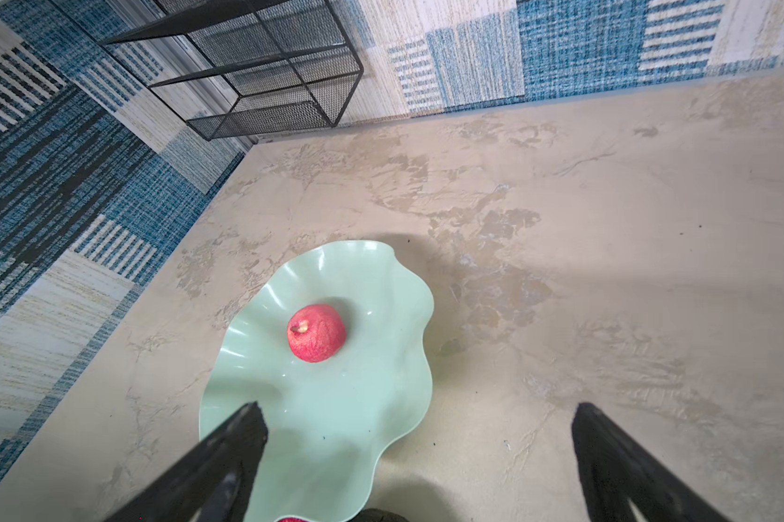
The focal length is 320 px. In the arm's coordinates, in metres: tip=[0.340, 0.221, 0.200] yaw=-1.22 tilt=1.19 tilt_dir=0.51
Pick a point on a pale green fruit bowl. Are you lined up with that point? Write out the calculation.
Pale green fruit bowl: pixel (340, 406)
Where the gripper would land if it went straight down: (508, 482)
Offset right in the image ≈ -0.146 m
Offset up in the image ≈ 0.061 m
Image right, in the arm's axes = (cos(yaw), sin(yaw)) = (cos(-1.22), sin(-1.22)) = (0.344, -0.939)
Image up, in the arm's axes = (-sin(yaw), cos(yaw)) = (0.939, 0.344)
Move = offset right × image right + offset up × image up = -0.146 × (0.344, -0.939) + 0.061 × (0.939, 0.344) = (0.007, 0.158) m
Goal = tip + move = (0.340, 0.221) + (0.007, 0.158) = (0.347, 0.379) m
Length of the move = √(0.007² + 0.158²) = 0.158 m
Lined up (within 0.02 m)? 0.158 ≥ 0.02, so no
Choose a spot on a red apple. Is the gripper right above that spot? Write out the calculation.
Red apple: pixel (315, 332)
Where the gripper would land if it went straight down: (508, 482)
Offset right in the image ≈ -0.156 m
Offset up in the image ≈ 0.113 m
Image right, in the arm's axes = (cos(yaw), sin(yaw)) = (cos(-1.22), sin(-1.22)) = (0.344, -0.939)
Image up, in the arm's axes = (-sin(yaw), cos(yaw)) = (0.939, 0.344)
Move = offset right × image right + offset up × image up = -0.156 × (0.344, -0.939) + 0.113 × (0.939, 0.344) = (0.052, 0.185) m
Goal = tip + move = (0.340, 0.221) + (0.052, 0.185) = (0.392, 0.406) m
Length of the move = √(0.052² + 0.185²) = 0.192 m
Lined up (within 0.02 m)? 0.192 ≥ 0.02, so no
